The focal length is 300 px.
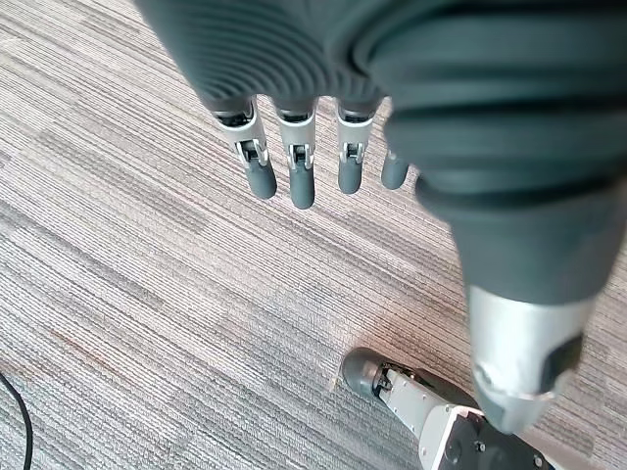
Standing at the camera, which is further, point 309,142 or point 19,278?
point 19,278

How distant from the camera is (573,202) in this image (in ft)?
0.148

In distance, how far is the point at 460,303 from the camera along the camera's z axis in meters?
0.496

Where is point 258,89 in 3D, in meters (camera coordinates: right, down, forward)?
(-0.017, -0.041, 0.080)

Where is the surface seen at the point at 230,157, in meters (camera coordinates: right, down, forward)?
(-0.172, -0.162, 0.558)

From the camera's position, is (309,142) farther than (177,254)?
No

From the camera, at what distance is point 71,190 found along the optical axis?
52.4cm

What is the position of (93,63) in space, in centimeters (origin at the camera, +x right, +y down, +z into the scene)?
(-45.6, -35.8, 58.7)

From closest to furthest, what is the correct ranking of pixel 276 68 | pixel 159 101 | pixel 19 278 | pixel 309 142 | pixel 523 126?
pixel 523 126 < pixel 276 68 < pixel 309 142 < pixel 19 278 < pixel 159 101

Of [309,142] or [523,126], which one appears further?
[309,142]

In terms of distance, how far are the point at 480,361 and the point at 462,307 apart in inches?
18.74

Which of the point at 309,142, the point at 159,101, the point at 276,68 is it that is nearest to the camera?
the point at 276,68

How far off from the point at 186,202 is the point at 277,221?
167 mm

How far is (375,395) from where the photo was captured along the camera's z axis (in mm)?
421

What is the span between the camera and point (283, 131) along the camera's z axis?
0.434 ft

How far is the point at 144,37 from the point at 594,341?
3.337 ft

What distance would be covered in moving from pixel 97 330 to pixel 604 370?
814 mm

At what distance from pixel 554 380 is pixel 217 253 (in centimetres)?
50.3

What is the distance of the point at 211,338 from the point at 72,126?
47.7 centimetres

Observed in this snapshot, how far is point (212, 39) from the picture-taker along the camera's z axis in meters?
0.064

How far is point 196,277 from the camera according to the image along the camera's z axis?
499mm

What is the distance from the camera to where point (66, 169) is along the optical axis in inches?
20.93

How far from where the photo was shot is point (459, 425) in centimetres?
24.3
